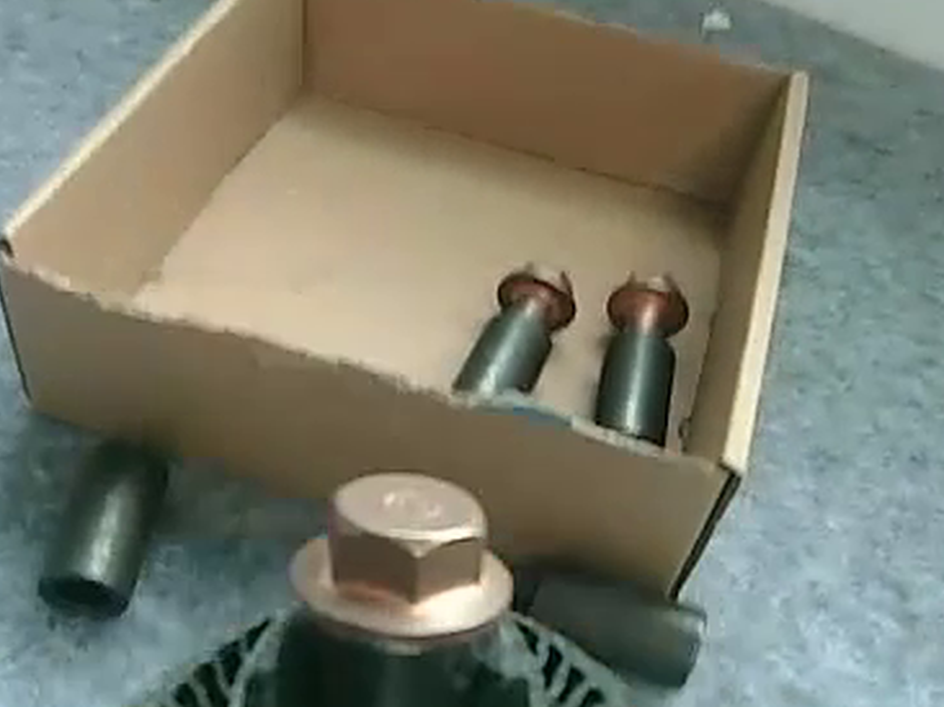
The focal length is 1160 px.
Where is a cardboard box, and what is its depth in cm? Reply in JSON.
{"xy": [251, 279], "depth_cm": 30.4}
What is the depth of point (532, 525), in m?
0.24
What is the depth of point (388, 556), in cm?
10.5
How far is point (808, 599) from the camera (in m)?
0.26
